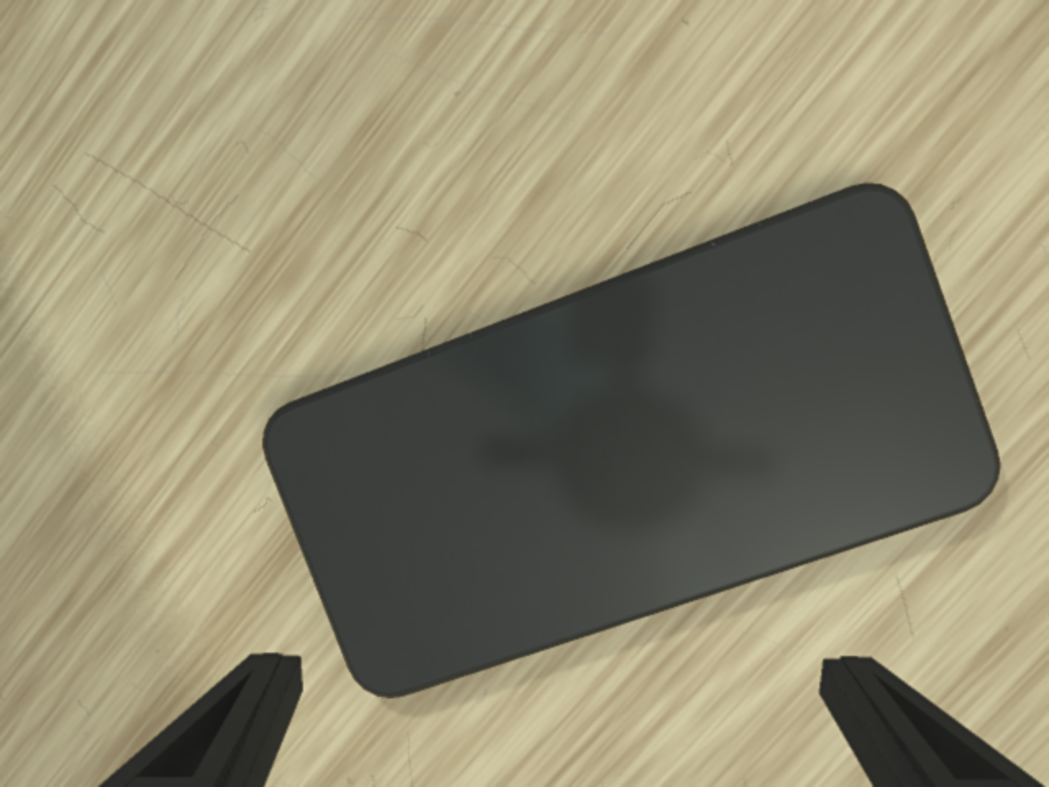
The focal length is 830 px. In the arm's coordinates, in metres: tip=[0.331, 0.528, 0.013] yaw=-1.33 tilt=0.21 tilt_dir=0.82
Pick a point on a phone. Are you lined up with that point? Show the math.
Phone: pixel (636, 445)
Spot straight below the gripper: (584, 510)
Error right in the picture ≈ 0.011 m
Error up in the picture ≈ 0.015 m
Picture right, in the arm's axes = (cos(yaw), sin(yaw)) = (cos(-1.33), sin(-1.33)) = (0.238, -0.971)
Picture up, in the arm's axes = (-sin(yaw), cos(yaw)) = (0.971, 0.238)
Move = error right × picture right + error up × picture up = 0.011 × (0.238, -0.971) + 0.015 × (0.971, 0.238) = (0.017, -0.007) m
New position = tip + move = (0.331, 0.528) + (0.017, -0.007) = (0.348, 0.521) m
Length of the move = √(0.017² + (-0.007)²) = 0.018 m
Lined up (within 0.02 m)? 0.018 < 0.02, so yes
